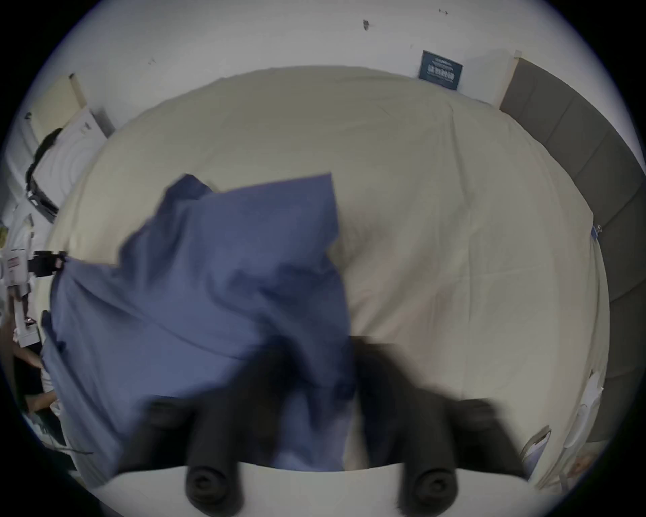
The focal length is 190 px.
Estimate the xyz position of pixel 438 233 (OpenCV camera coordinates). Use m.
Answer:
(0.094, -0.021, 0.137)

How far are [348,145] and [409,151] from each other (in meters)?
0.069

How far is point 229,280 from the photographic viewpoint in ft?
0.383

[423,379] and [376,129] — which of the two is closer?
[423,379]

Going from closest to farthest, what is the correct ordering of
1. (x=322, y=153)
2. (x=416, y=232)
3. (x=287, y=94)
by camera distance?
1. (x=416, y=232)
2. (x=322, y=153)
3. (x=287, y=94)

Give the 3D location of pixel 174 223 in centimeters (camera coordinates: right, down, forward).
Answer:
(-12.6, -3.0, 12.9)

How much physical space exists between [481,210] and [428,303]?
0.396ft

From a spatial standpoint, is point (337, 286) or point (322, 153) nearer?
point (337, 286)

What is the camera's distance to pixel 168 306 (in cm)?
11.2

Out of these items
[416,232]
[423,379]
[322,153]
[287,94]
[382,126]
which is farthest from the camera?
[287,94]

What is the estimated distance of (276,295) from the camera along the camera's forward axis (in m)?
0.116

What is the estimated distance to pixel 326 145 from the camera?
0.591ft

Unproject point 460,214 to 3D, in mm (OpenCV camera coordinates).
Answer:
(127, -41, 144)

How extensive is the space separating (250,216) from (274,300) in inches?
2.32

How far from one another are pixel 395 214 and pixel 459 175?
108mm

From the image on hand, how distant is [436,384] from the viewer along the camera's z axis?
0.096 m

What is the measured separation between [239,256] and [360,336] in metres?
0.093

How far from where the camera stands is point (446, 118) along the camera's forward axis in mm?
222

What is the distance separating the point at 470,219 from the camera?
141mm

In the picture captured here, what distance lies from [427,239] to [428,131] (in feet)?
0.594

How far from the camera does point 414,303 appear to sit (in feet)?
0.387

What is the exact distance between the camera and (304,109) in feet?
0.729

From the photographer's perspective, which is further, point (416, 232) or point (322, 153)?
point (322, 153)
